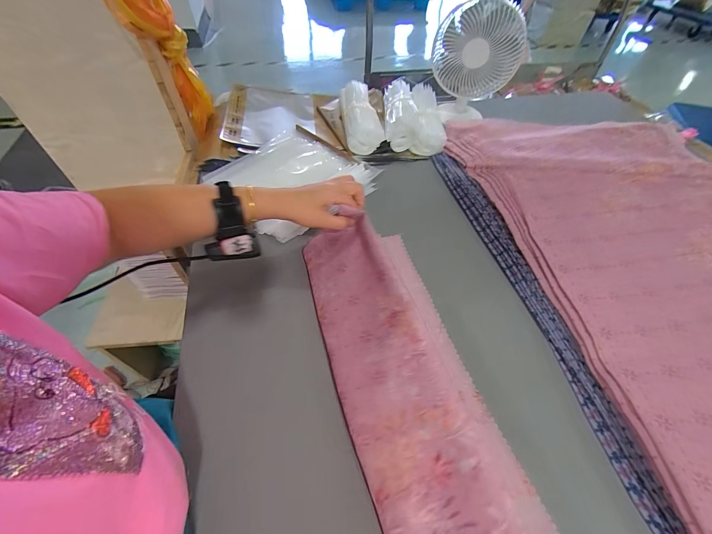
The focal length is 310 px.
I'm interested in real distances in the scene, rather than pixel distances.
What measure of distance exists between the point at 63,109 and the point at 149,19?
293 mm

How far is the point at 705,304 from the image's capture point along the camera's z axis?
454mm

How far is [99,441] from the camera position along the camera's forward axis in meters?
0.21

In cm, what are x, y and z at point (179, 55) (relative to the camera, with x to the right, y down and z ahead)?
(-31.4, -37.7, 55.5)

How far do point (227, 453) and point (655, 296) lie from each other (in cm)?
62.9

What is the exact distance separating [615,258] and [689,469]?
0.30m

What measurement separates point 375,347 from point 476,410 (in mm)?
153

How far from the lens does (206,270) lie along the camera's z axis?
50.4cm

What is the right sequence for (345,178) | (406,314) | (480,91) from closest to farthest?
(406,314) < (345,178) < (480,91)

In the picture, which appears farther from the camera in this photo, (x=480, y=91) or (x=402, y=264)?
(x=480, y=91)

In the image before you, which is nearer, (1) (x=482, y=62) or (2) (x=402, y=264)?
(2) (x=402, y=264)

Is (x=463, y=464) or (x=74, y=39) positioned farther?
(x=74, y=39)

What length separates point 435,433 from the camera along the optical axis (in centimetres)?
31.0

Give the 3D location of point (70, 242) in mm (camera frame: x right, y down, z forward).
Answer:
(-266, -23, 291)

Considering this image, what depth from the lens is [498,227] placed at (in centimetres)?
55.7

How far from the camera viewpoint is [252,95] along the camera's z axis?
0.78 metres

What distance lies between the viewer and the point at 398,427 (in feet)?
1.09

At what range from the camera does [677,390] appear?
37.6cm

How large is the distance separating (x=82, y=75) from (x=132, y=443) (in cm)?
65.7

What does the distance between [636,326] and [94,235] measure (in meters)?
0.67

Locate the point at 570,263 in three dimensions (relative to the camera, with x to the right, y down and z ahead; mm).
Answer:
(337, -5, 491)

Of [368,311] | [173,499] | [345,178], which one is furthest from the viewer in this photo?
[345,178]

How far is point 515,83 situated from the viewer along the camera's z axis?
1333 millimetres
